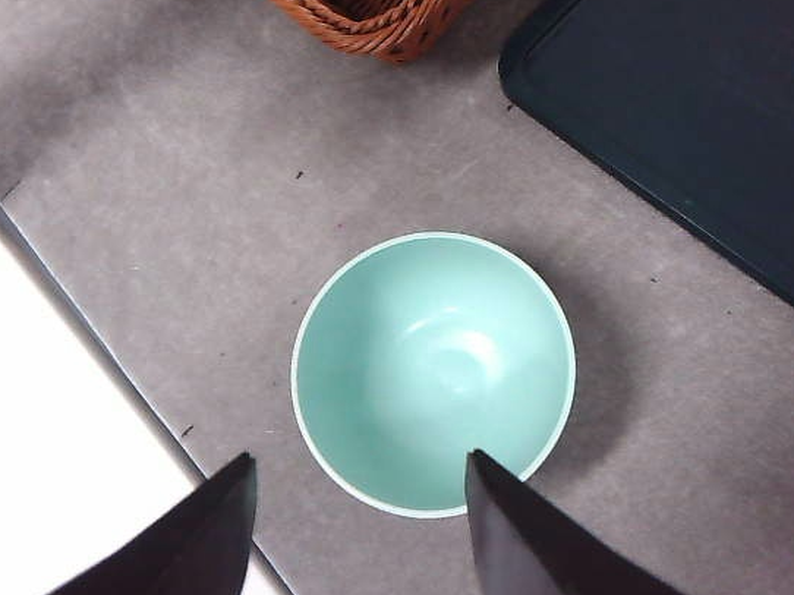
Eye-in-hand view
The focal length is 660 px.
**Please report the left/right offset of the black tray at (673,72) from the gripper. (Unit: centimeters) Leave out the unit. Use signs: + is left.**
-15.5

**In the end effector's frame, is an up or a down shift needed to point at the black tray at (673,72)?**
up

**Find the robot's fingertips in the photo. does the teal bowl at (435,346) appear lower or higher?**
higher

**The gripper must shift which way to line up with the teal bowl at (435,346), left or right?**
right

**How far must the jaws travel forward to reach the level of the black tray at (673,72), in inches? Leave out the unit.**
9.6

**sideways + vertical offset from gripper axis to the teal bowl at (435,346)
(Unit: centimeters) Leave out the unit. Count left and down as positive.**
(-3.9, 6.3)

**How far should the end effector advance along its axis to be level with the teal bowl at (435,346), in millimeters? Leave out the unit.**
201

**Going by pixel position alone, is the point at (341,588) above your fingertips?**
no

